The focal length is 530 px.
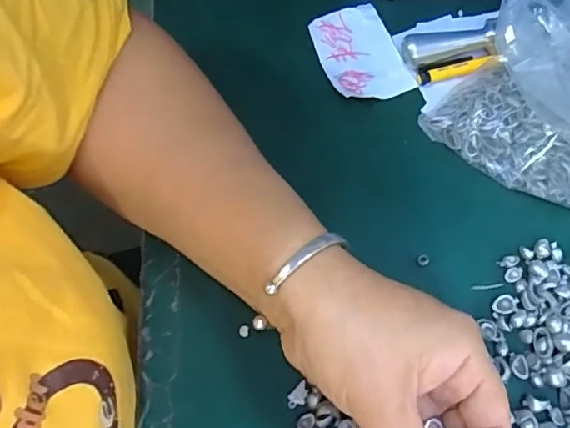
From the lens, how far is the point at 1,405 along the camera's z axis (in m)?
0.202

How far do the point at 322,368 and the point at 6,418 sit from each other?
0.108m

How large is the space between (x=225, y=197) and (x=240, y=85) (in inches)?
6.33

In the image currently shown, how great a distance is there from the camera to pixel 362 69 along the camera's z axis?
350 millimetres

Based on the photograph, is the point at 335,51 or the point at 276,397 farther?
the point at 335,51

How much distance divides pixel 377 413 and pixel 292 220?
3.47 inches

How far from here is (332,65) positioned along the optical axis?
352mm

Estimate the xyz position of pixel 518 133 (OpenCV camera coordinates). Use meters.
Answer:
(0.142, -0.049, 0.304)

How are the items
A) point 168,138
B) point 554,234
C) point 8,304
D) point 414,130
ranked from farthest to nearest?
1. point 414,130
2. point 554,234
3. point 168,138
4. point 8,304

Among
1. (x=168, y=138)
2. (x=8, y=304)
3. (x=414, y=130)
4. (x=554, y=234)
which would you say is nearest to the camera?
(x=8, y=304)

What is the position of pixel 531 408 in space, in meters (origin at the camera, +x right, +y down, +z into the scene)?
(0.126, 0.099, 0.264)

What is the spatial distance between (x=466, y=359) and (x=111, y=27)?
0.221 metres

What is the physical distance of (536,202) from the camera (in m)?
0.304

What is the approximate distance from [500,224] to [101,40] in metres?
0.232

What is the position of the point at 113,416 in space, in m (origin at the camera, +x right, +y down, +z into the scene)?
(-0.068, 0.083, 0.244)

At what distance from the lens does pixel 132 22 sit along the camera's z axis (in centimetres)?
29.2

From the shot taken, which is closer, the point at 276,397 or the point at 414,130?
the point at 276,397

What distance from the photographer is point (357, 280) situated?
0.740 feet

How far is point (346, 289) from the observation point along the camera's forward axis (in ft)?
0.726

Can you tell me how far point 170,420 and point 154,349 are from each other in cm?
3.8

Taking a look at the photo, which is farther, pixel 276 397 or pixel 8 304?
pixel 276 397

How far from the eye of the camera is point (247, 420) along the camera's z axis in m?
0.287

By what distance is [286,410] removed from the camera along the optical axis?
11.24 inches
